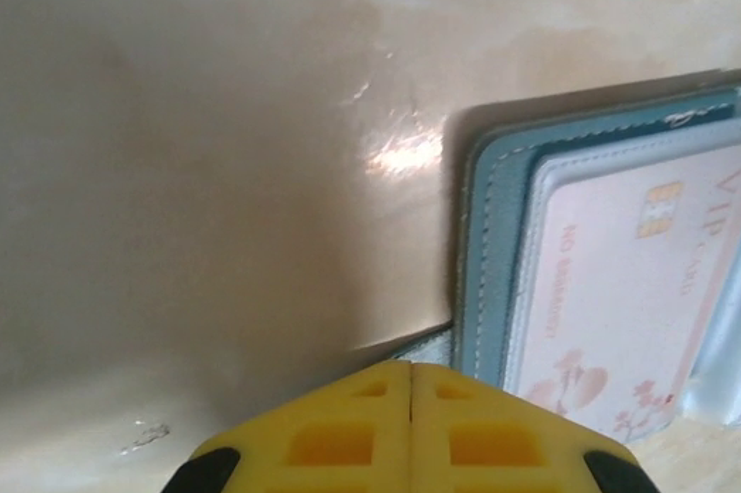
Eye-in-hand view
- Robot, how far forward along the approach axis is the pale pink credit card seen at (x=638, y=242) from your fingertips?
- Approx. 2.5 cm.
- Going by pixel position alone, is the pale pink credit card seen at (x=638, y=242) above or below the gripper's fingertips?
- Above.
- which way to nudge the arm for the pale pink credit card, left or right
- Right.
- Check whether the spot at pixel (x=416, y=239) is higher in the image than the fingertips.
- Yes.
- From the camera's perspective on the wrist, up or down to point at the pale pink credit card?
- Up.
